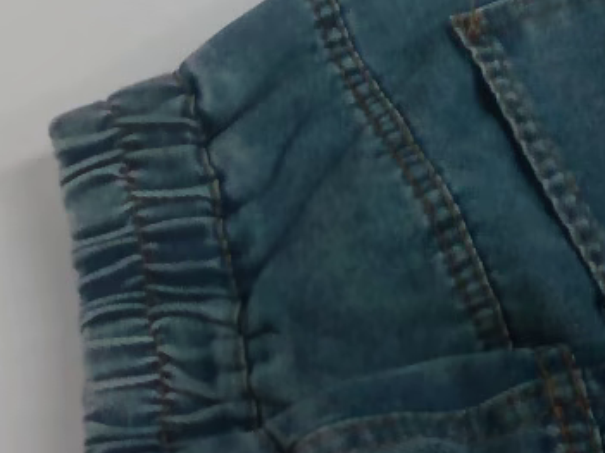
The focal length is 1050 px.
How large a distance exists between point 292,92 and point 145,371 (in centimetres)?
9.4

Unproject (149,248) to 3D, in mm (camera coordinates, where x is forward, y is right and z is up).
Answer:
(292, -42, -6)

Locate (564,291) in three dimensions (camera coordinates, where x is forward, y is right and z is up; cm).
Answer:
(27.5, 7.0, -1.7)

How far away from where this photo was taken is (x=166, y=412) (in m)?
0.27

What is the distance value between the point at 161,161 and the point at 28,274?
0.164ft

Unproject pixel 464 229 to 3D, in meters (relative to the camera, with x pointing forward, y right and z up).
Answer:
(0.285, 0.044, -0.001)

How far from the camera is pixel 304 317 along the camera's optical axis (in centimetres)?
27.8

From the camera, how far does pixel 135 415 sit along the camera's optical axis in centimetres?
27.2

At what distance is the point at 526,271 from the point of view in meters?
0.28

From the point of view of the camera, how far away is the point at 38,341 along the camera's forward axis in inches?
11.71

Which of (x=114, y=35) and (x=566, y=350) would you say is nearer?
(x=566, y=350)

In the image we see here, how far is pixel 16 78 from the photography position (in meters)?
0.35

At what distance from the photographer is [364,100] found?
31.0 cm

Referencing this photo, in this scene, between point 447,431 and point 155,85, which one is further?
point 155,85

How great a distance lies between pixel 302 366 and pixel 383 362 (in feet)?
0.07

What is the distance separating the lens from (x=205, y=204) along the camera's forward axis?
0.976ft

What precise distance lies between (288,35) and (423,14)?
42 millimetres

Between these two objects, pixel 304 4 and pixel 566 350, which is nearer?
pixel 566 350

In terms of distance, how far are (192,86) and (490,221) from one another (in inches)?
3.86

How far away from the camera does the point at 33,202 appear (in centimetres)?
32.1

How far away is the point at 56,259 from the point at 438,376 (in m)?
0.12
